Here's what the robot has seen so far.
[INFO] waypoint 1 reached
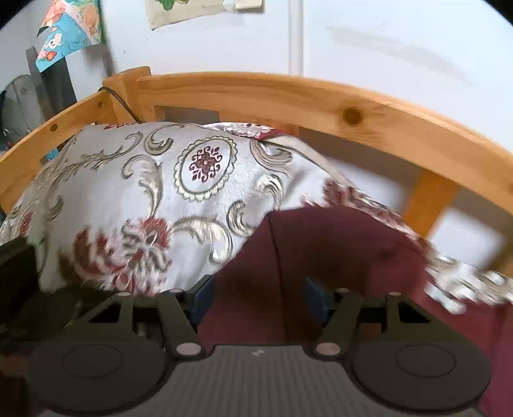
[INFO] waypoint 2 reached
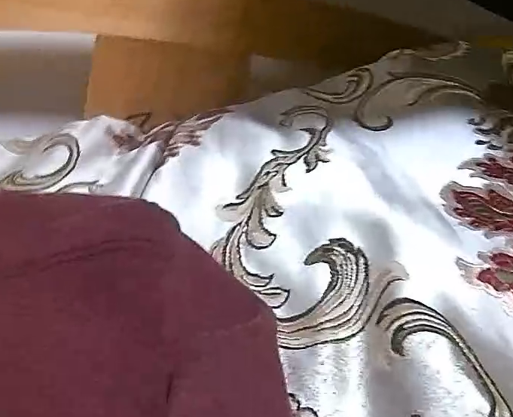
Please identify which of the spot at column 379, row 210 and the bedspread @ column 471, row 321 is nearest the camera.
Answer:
The bedspread @ column 471, row 321
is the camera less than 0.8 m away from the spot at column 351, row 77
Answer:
Yes
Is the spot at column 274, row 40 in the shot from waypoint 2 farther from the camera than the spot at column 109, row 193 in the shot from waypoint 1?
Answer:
Yes
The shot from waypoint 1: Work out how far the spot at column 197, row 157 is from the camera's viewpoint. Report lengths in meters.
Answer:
About 0.256 m
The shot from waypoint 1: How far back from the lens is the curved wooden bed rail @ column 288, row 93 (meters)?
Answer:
About 0.234 m
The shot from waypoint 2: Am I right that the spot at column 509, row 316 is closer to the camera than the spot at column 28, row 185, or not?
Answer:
Yes
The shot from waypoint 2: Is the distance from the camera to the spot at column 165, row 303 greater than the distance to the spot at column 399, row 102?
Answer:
No
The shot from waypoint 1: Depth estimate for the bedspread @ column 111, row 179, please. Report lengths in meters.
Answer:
About 0.239 m
